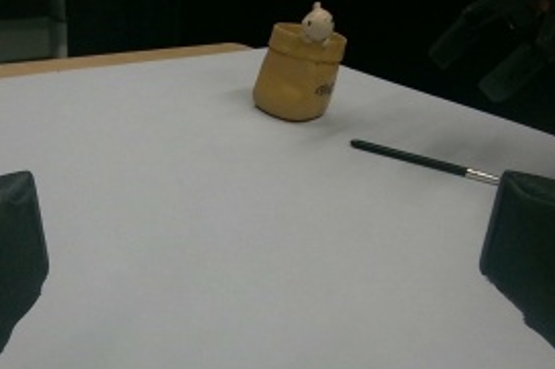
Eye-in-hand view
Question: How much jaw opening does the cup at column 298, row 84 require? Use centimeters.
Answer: Roughly 7.1 centimeters.

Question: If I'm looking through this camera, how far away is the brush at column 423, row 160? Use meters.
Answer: Roughly 0.396 meters.

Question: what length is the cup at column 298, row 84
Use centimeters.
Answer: Roughly 10.2 centimeters.

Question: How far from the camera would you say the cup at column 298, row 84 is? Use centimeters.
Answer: Roughly 41.3 centimeters.

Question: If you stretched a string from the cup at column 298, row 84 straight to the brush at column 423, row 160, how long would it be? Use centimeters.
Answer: Roughly 13.2 centimeters.

